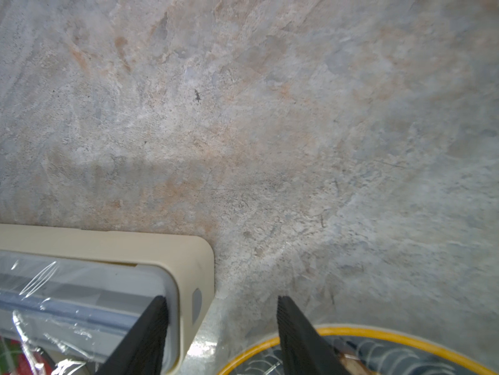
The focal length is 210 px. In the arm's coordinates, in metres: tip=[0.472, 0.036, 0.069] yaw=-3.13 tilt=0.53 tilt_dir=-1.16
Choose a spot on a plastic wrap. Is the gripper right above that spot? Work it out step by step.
Plastic wrap: at (51, 311)
Spot straight below the gripper: (247, 264)
Error right in the picture ≈ -0.097 m
Error up in the picture ≈ -0.012 m
Picture right, in the arm's axes = (cos(yaw), sin(yaw)) = (cos(-3.13), sin(-3.13)) = (-1.000, -0.012)
Picture up, in the arm's axes = (-sin(yaw), cos(yaw)) = (0.012, -1.000)
Move = error right * picture right + error up * picture up = -0.097 * (-1.000, -0.012) + (-0.012) * (0.012, -1.000) = (0.097, 0.013) m
Target = tip + move = (0.472, 0.036) + (0.097, 0.013) = (0.569, 0.049) m
Distance to move = sqrt(0.097^2 + 0.013^2) = 0.098 m
Lined up (within 0.02 m)? 0.098 >= 0.02, so no
